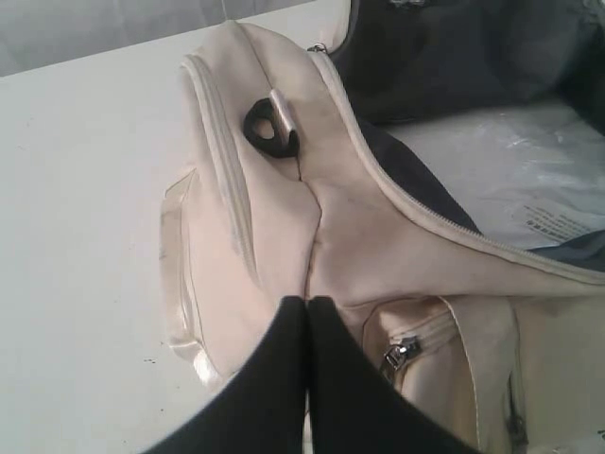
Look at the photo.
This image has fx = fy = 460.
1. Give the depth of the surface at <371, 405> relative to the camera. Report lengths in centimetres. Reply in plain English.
The surface at <371, 405> has a depth from the camera of 7.1 centimetres.
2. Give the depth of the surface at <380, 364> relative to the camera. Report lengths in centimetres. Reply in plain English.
The surface at <380, 364> has a depth from the camera of 23.7 centimetres.
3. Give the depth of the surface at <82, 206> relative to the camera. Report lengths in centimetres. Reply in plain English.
The surface at <82, 206> has a depth from the camera of 47.3 centimetres.
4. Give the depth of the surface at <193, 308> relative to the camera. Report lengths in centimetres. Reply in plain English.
The surface at <193, 308> has a depth from the camera of 35.9 centimetres.
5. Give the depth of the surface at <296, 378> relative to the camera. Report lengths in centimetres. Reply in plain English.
The surface at <296, 378> has a depth from the camera of 8.0 centimetres.
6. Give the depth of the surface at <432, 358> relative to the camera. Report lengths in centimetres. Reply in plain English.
The surface at <432, 358> has a depth from the camera of 22.6 centimetres.
